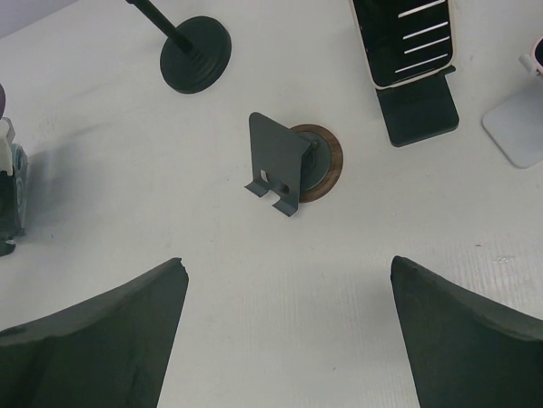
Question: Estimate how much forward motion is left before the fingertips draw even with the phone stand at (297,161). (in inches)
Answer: That'd be 6.9 in.

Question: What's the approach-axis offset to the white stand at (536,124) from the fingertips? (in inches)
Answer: 7.8 in from the fingertips.

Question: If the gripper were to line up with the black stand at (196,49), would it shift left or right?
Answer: Left, that's it.

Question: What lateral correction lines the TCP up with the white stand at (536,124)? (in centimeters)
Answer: 23.0 cm right.

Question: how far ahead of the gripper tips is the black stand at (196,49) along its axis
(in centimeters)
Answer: Roughly 40.8 cm.

